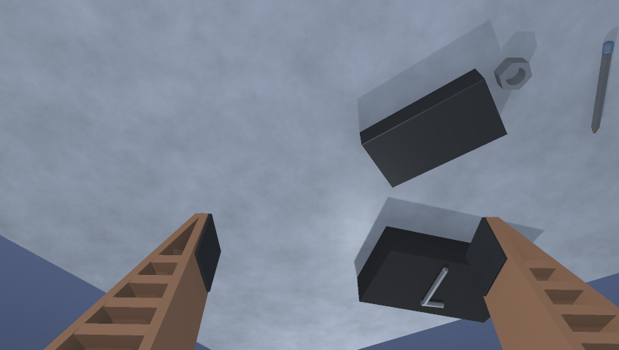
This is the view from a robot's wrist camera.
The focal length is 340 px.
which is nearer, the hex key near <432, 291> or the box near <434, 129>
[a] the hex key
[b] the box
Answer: b
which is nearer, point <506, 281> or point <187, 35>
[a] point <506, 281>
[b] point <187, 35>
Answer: a
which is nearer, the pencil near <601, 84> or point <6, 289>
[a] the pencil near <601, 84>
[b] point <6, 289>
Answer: a
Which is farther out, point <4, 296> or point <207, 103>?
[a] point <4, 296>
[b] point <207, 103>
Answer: a
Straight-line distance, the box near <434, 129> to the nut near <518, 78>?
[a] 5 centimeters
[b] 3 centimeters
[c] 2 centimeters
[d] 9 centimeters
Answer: d
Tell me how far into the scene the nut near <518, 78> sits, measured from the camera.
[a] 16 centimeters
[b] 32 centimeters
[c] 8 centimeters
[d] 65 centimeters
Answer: b
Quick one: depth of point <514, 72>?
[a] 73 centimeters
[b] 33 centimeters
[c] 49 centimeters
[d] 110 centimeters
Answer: b
